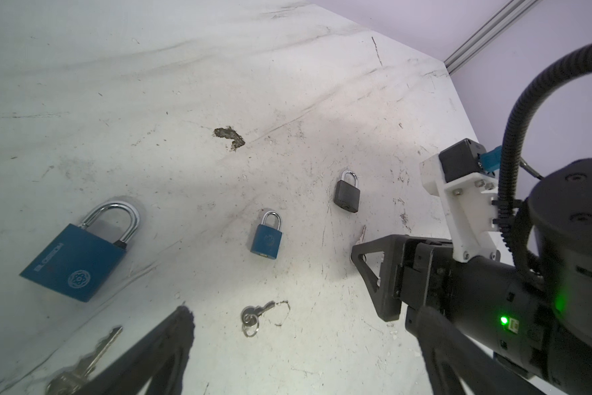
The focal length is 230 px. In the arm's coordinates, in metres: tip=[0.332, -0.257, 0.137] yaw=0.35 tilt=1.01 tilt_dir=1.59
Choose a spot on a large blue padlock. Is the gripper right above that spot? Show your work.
Large blue padlock: at (72, 268)
Spot straight below the gripper: (241, 318)
Offset right in the image ≈ -0.112 m
Offset up in the image ≈ 0.028 m
Image right, in the arm's axes = (cos(yaw), sin(yaw)) = (cos(0.35), sin(0.35)) = (0.939, 0.343)
Image up, in the arm's axes = (-sin(yaw), cos(yaw)) = (-0.343, 0.939)
Move = offset right · image right + offset up · image up = -0.112 · (0.939, 0.343) + 0.028 · (-0.343, 0.939) = (-0.115, -0.012) m
Target = tip + move = (0.332, -0.257) + (-0.115, -0.012) = (0.217, -0.269) m
Distance to move = √((-0.115)² + (-0.012)²) = 0.116 m
Lined up (within 0.02 m)? 0.116 ≥ 0.02, so no
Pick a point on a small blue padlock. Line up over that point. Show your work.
Small blue padlock: at (268, 236)
Spot straight below the gripper: (241, 318)
Offset right in the image ≈ 0.015 m
Offset up in the image ≈ 0.064 m
Image right, in the arm's axes = (cos(yaw), sin(yaw)) = (cos(0.35), sin(0.35)) = (0.939, 0.343)
Image up, in the arm's axes = (-sin(yaw), cos(yaw)) = (-0.343, 0.939)
Move = offset right · image right + offset up · image up = 0.015 · (0.939, 0.343) + 0.064 · (-0.343, 0.939) = (-0.008, 0.065) m
Target = tip + move = (0.332, -0.257) + (-0.008, 0.065) = (0.324, -0.192) m
Distance to move = √((-0.008)² + 0.065²) = 0.065 m
Lined up before the move (within 0.02 m)? 0.065 ≥ 0.02, so no
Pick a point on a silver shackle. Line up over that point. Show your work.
Silver shackle: at (112, 204)
Spot straight below the gripper: (241, 318)
Offset right in the image ≈ -0.106 m
Offset up in the image ≈ 0.073 m
Image right, in the arm's axes = (cos(yaw), sin(yaw)) = (cos(0.35), sin(0.35)) = (0.939, 0.343)
Image up, in the arm's axes = (-sin(yaw), cos(yaw)) = (-0.343, 0.939)
Move = offset right · image right + offset up · image up = -0.106 · (0.939, 0.343) + 0.073 · (-0.343, 0.939) = (-0.125, 0.032) m
Target = tip + move = (0.332, -0.257) + (-0.125, 0.032) = (0.207, -0.225) m
Distance to move = √((-0.125)² + 0.032²) = 0.129 m
Lined up before the move (within 0.02 m)? 0.129 ≥ 0.02, so no
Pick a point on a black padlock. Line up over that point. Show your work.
Black padlock: at (348, 193)
Spot straight below the gripper: (241, 318)
Offset right in the image ≈ 0.111 m
Offset up in the image ≈ 0.124 m
Image right, in the arm's axes = (cos(yaw), sin(yaw)) = (cos(0.35), sin(0.35)) = (0.939, 0.343)
Image up, in the arm's axes = (-sin(yaw), cos(yaw)) = (-0.343, 0.939)
Move = offset right · image right + offset up · image up = 0.111 · (0.939, 0.343) + 0.124 · (-0.343, 0.939) = (0.062, 0.155) m
Target = tip + move = (0.332, -0.257) + (0.062, 0.155) = (0.394, -0.102) m
Distance to move = √(0.062² + 0.155²) = 0.167 m
Lined up before the move (within 0.02 m)? 0.167 ≥ 0.02, so no
